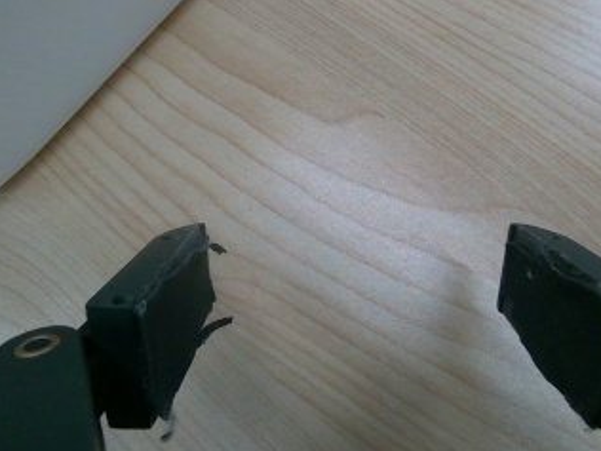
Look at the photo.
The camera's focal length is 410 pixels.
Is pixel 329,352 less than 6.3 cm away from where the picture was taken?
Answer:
No.
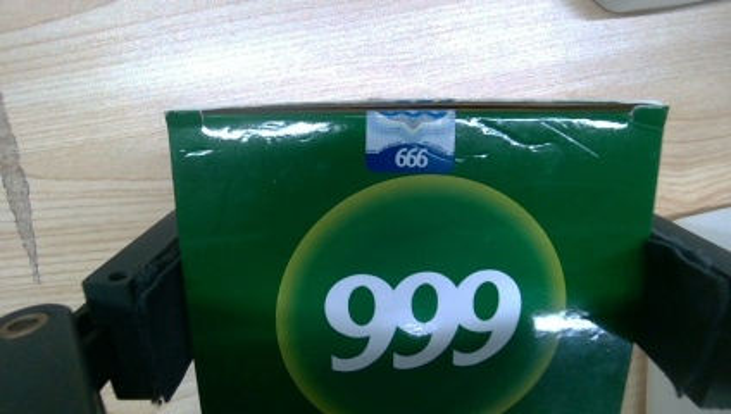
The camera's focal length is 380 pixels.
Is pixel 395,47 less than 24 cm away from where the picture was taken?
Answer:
Yes.
